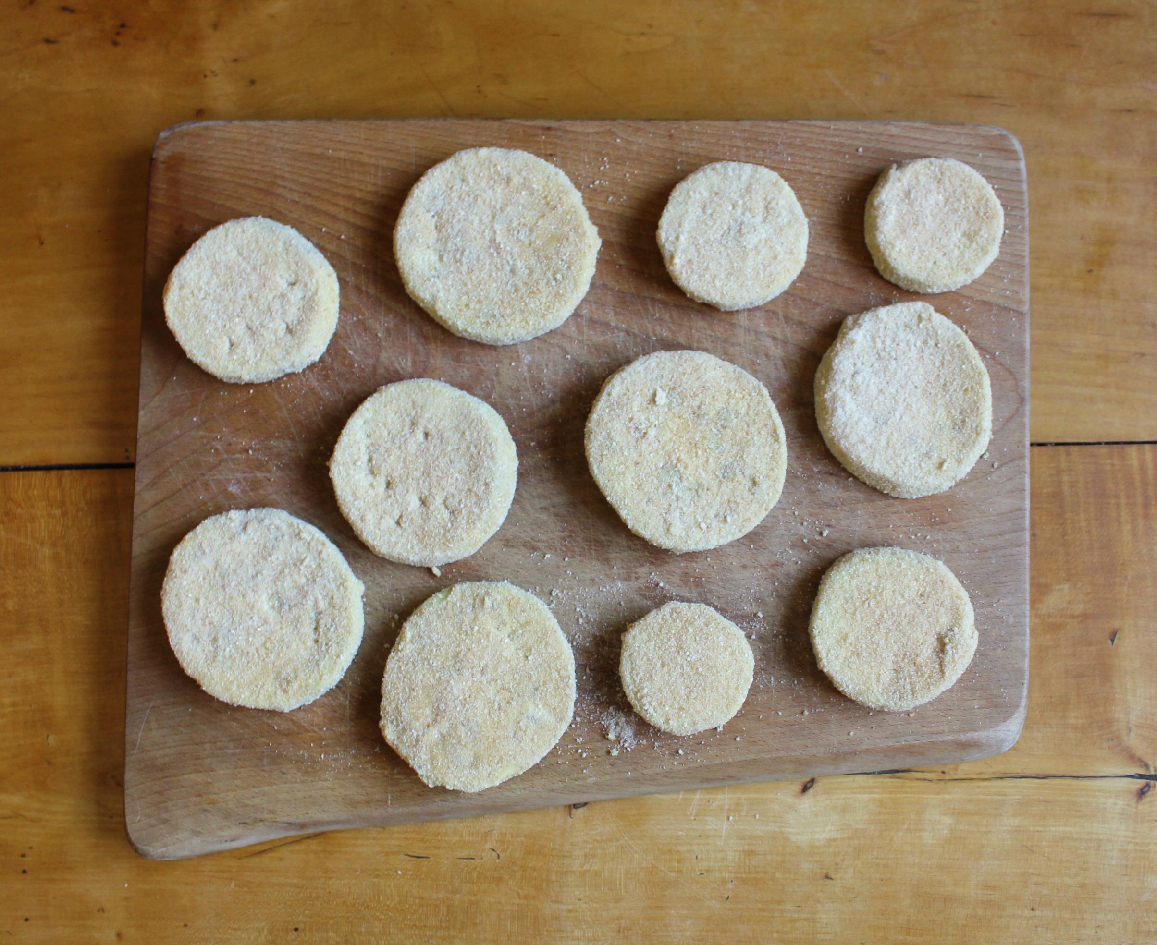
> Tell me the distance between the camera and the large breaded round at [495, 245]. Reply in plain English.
Close to 0.435m.
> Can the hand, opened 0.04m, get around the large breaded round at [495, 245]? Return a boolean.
False
